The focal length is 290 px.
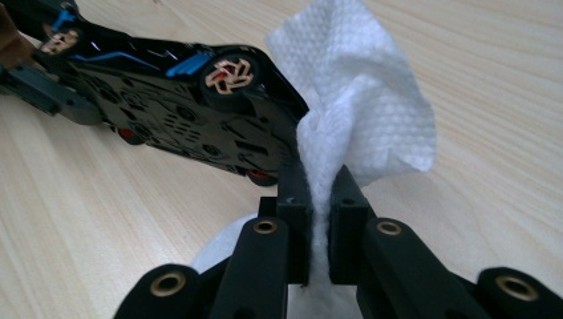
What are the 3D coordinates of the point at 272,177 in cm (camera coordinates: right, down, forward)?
(-0.4, 0.9, 13.7)

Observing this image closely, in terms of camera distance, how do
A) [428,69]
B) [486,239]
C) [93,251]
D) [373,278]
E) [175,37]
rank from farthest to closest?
[175,37] → [428,69] → [93,251] → [486,239] → [373,278]

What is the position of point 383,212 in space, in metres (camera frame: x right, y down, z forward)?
(0.047, 0.024, 0.132)

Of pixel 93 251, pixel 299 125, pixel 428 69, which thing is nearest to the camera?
pixel 299 125

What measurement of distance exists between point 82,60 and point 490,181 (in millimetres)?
187

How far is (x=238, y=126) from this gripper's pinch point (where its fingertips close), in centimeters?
3.3

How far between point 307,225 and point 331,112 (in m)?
0.038

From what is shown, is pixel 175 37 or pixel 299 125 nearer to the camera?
pixel 299 125

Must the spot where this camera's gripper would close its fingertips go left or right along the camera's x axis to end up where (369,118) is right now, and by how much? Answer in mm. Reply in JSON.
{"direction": "right", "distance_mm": 22}

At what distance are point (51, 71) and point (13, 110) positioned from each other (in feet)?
0.395

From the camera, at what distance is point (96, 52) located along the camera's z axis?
0.120 metres

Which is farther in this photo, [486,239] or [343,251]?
[486,239]

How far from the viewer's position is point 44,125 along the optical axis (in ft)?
0.650

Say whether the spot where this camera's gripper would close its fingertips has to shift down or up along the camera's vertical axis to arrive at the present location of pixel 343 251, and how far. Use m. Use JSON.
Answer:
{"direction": "down", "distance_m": 0.017}

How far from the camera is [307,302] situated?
0.267 feet

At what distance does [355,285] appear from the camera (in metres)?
0.077

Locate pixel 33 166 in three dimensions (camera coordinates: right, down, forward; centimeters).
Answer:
(-15.3, 0.5, 17.8)

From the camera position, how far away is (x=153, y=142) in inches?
6.47

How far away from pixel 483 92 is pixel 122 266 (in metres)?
0.211

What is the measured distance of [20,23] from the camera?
18.7 centimetres

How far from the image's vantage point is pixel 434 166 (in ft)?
0.464

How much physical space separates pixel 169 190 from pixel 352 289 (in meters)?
0.111

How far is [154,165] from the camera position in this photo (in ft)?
0.542

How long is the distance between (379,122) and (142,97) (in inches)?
3.80

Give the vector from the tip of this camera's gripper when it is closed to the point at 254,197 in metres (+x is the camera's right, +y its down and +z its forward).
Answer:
(-0.022, 0.012, 0.032)

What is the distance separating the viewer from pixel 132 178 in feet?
0.532

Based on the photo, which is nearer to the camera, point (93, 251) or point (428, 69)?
point (93, 251)
